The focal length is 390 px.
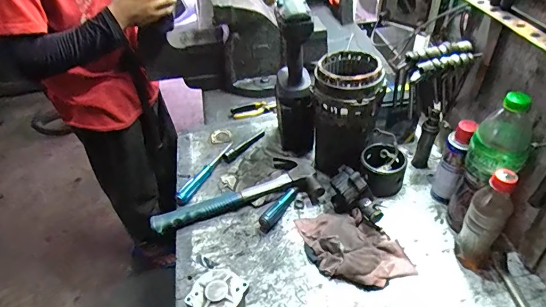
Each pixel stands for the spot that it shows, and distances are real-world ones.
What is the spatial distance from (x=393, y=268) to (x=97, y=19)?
79.0cm

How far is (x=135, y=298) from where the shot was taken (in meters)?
1.474

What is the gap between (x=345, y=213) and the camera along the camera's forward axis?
0.734 metres

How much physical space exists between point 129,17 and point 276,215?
580mm

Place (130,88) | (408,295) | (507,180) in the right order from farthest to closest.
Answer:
(130,88) → (408,295) → (507,180)

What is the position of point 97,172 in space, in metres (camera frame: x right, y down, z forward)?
(-0.593, 0.066, 1.303)

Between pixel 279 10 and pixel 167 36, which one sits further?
pixel 167 36

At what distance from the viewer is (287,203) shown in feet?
2.505

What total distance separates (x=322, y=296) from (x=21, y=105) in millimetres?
2314

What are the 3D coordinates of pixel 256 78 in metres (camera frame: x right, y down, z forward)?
(-0.046, -0.216, 1.106)

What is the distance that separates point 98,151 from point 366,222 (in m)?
0.899

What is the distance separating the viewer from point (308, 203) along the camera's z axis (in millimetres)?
776

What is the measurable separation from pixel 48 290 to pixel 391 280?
156.1 centimetres

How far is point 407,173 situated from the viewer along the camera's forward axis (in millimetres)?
812

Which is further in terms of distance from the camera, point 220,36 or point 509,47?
point 220,36

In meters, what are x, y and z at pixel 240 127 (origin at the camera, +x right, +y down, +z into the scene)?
(-0.083, -0.067, 0.981)

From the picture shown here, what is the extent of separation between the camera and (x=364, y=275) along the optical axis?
624 mm

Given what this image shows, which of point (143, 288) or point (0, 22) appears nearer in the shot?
point (0, 22)

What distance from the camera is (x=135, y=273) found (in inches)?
65.32

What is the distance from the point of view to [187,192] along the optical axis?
2.613 ft

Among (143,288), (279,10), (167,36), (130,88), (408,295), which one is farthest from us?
(143,288)

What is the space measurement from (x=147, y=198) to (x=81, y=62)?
0.619 metres

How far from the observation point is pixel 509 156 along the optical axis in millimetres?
560
